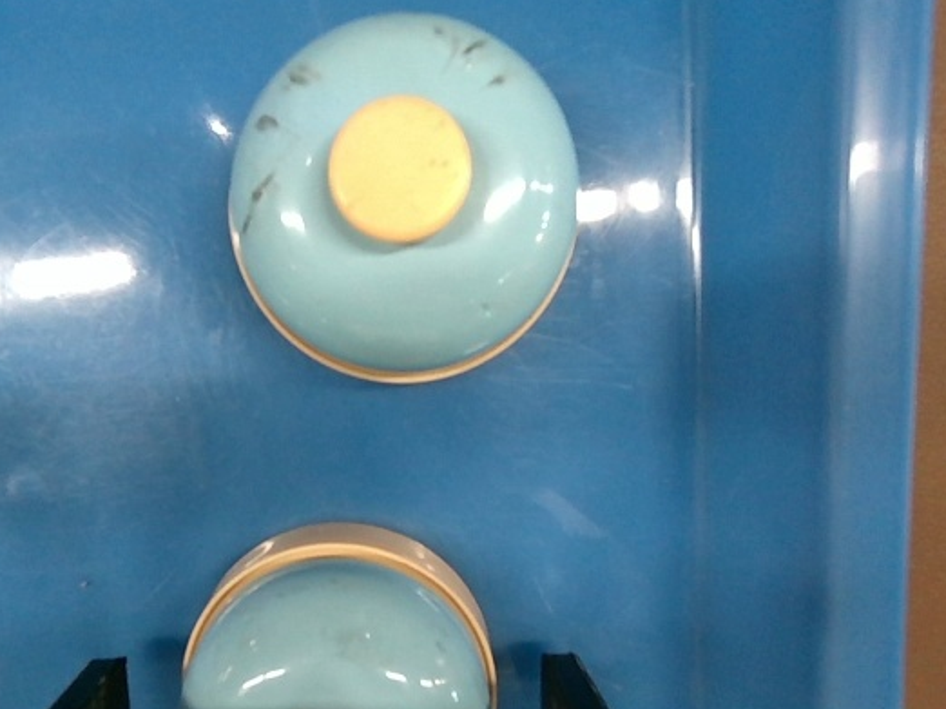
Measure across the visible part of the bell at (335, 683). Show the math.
Real size ≈ 5.7 cm
Edges: (182, 683), (495, 683)
Apparent size = 495 - 182 = 313 px
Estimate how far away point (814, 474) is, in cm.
11.8
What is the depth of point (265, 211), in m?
0.106
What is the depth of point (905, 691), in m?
0.151
